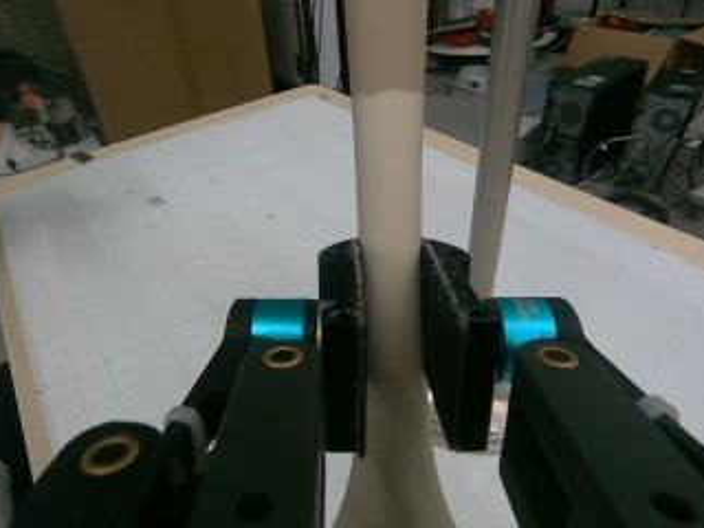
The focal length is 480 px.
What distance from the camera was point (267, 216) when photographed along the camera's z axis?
20.81 inches

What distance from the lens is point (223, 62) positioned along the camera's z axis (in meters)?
1.976

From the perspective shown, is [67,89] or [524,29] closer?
[524,29]

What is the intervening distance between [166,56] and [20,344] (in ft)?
5.770

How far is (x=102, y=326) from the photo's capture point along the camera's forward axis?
0.407m

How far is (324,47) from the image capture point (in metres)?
1.671

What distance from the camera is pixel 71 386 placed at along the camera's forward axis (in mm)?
359

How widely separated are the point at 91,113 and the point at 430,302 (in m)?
2.527

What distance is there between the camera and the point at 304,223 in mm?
513

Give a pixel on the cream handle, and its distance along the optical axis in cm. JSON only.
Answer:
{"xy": [392, 144], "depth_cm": 8.8}

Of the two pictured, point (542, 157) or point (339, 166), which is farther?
point (542, 157)

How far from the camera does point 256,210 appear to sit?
542 mm

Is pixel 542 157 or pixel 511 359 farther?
pixel 542 157

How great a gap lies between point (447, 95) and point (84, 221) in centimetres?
232.9

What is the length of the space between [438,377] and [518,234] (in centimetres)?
41.7

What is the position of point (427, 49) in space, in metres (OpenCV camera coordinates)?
(0.442, -1.254, 2.794)

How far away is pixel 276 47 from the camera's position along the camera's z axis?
7.801ft

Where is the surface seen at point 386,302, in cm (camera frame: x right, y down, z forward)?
(0.7, 0.8, 10.0)
